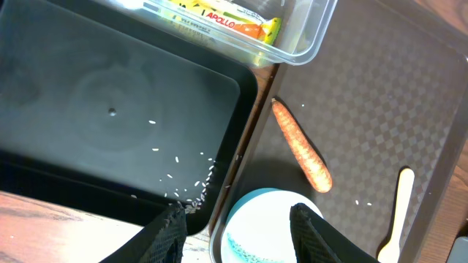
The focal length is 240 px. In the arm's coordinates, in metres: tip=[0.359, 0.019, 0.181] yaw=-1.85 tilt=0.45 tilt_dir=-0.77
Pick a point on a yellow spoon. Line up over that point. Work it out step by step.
Yellow spoon: at (405, 187)
Going straight down, the gripper lands at: (199, 151)
Offset right in the picture ≈ 0.288 m
Offset up in the picture ≈ -0.056 m
Picture right, in the arm's axes = (cos(yaw), sin(yaw)) = (cos(-1.85), sin(-1.85)) = (-0.276, -0.961)
Picture up, in the arm's axes = (-sin(yaw), cos(yaw)) = (0.961, -0.276)
Move = offset right · picture right + offset up · picture up = 0.288 · (-0.276, -0.961) + (-0.056) · (0.961, -0.276) = (-0.133, -0.261) m
Target = tip + move = (0.359, 0.019) + (-0.133, -0.261) = (0.226, -0.242) m
Distance to move = √((-0.133)² + (-0.261)²) = 0.293 m
Already lined up (within 0.02 m)? 0.293 ≥ 0.02, so no
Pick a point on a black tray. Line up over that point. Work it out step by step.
Black tray: at (101, 75)
Going straight down, the gripper lands at: (199, 151)
Offset right in the picture ≈ -0.103 m
Offset up in the picture ≈ 0.082 m
Picture right, in the arm's axes = (cos(yaw), sin(yaw)) = (cos(-1.85), sin(-1.85)) = (-0.276, -0.961)
Picture up, in the arm's axes = (-sin(yaw), cos(yaw)) = (0.961, -0.276)
Move = offset right · picture right + offset up · picture up = -0.103 · (-0.276, -0.961) + 0.082 · (0.961, -0.276) = (0.107, 0.076) m
Target = tip + move = (0.359, 0.019) + (0.107, 0.076) = (0.466, 0.095) m
Distance to move = √(0.107² + 0.076²) = 0.131 m
Already lined up (within 0.02 m)? 0.131 ≥ 0.02, so no
